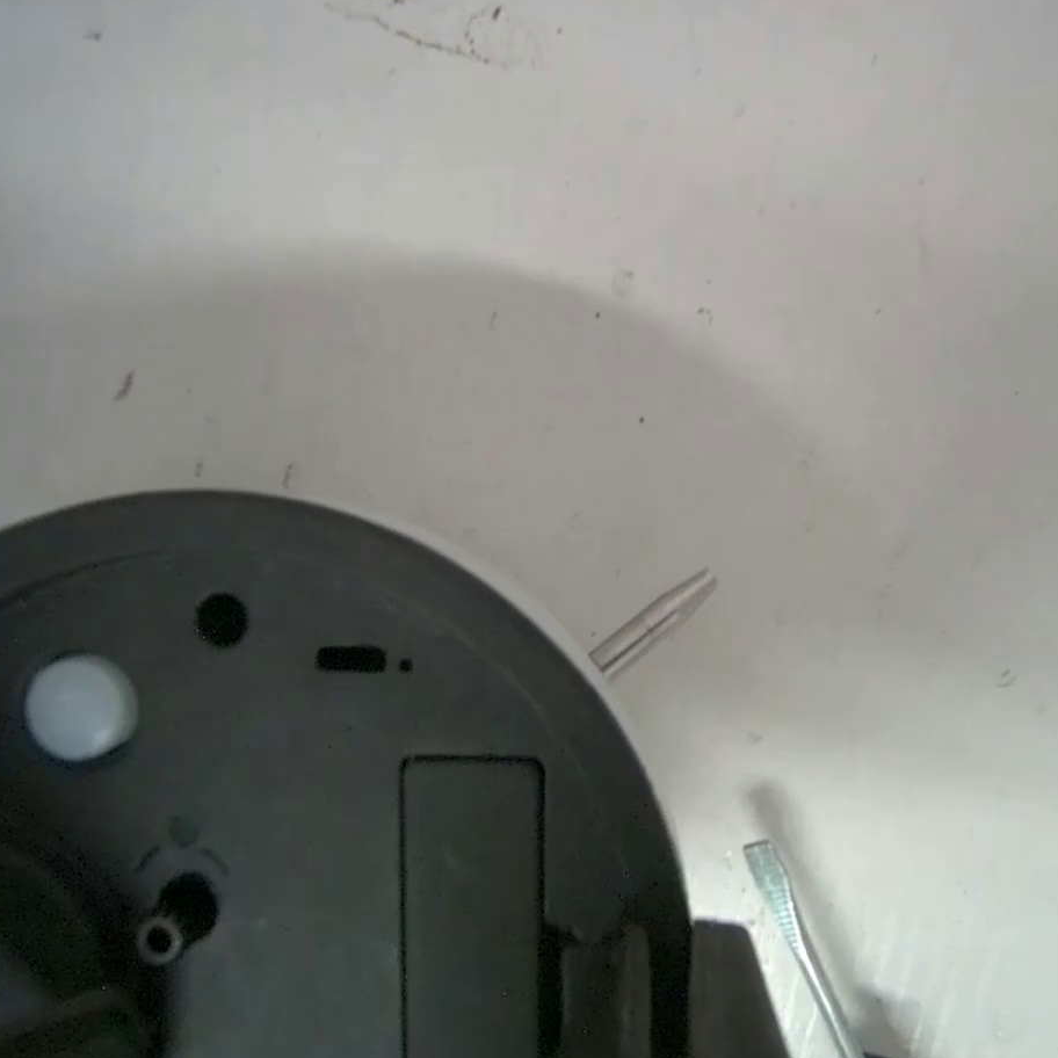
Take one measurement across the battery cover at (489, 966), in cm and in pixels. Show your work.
Physical size ≈ 1.7 cm
Opposite edges: (401, 966), (538, 966)
Size in pixels = 538 − 401 = 137 px
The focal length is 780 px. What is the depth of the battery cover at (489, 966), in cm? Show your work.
Distance = focal length × physical size ÷ size in pixels = 780 × 1.7 ÷ 137 = 9.7 cm
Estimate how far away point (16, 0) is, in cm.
13.0
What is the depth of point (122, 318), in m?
0.133
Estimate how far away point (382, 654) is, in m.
0.095
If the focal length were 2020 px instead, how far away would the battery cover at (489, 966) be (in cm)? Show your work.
Distance = focal length × physical size ÷ size in pixels = 2020 × 1.7 ÷ 137 = 25.1 cm
